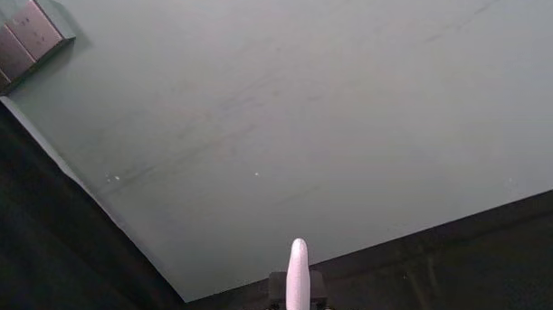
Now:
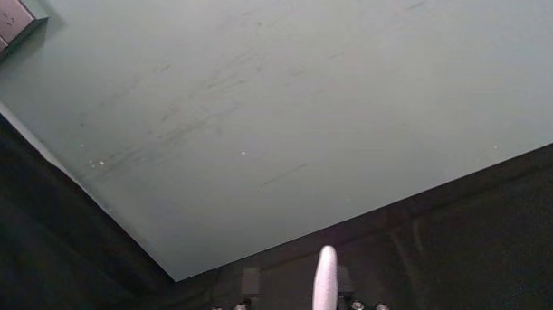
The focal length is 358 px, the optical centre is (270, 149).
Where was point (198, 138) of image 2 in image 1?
[213, 158]
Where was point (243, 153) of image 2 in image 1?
[256, 174]
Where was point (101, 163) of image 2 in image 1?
[117, 177]
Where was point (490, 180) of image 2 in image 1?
[507, 217]
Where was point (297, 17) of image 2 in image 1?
[316, 45]
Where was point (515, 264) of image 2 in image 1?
[534, 307]
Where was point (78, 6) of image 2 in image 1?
[104, 27]
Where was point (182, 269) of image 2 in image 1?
[192, 290]
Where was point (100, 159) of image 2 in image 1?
[115, 174]
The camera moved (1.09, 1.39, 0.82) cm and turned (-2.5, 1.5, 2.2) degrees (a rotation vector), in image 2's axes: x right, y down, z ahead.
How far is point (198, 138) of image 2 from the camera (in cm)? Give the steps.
Match in image 1: (213, 158)
Lens distortion: small
With the camera's turn undone = (213, 158) rotated by (2.5, -1.5, -2.2) degrees = (203, 145)
Parallax in y = 145 - 138 = 7 px, too small to triangulate
Estimated depth: about 77.9 cm
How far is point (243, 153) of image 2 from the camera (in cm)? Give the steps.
Match in image 1: (256, 174)
Lens distortion: small
With the camera's turn undone = (256, 174) rotated by (2.5, -1.5, -2.2) degrees = (247, 159)
Parallax in y = 159 - 153 = 6 px, too small to triangulate
Estimated depth: about 78.2 cm
